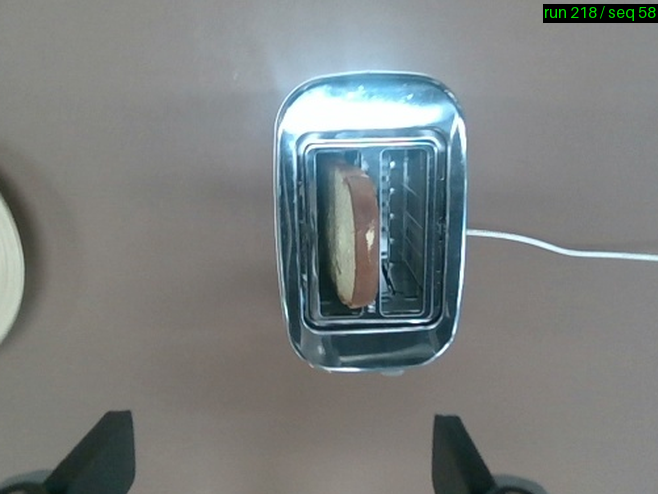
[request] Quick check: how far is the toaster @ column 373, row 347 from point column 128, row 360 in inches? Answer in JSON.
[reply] {"value_in": 14.0}
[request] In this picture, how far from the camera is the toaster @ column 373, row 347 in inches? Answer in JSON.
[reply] {"value_in": 17.2}
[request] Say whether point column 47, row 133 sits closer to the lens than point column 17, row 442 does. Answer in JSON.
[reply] {"value": true}
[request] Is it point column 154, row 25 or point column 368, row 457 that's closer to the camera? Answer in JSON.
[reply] {"value": "point column 154, row 25"}
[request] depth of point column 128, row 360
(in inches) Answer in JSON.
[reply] {"value_in": 25.0}
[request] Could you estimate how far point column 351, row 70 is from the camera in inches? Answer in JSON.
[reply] {"value_in": 21.8}
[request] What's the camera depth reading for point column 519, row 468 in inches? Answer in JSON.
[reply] {"value_in": 26.9}
